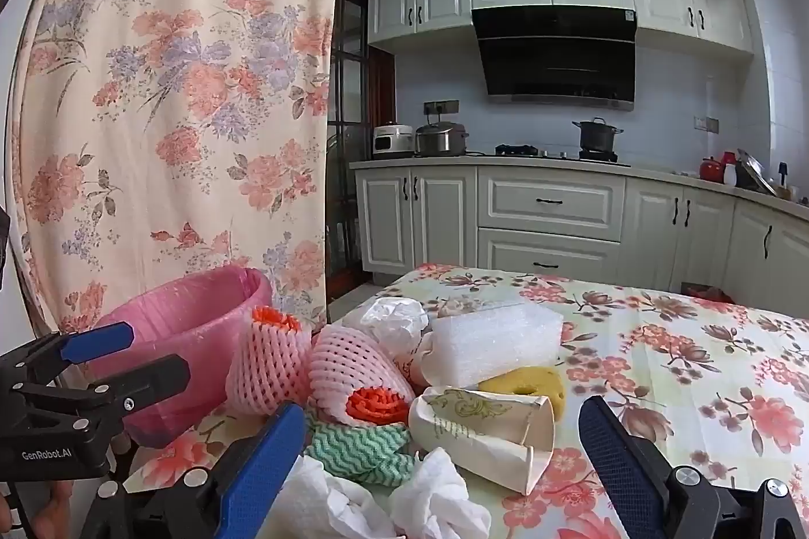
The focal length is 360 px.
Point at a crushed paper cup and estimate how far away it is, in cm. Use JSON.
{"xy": [488, 434], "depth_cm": 23.7}
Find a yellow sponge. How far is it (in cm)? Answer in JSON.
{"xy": [525, 381], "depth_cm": 26.7}
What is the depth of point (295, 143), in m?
0.65
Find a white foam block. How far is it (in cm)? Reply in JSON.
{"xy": [493, 344], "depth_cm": 26.5}
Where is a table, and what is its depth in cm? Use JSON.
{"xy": [730, 388], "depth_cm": 27.2}
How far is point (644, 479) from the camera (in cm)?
6.7
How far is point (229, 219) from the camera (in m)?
0.55
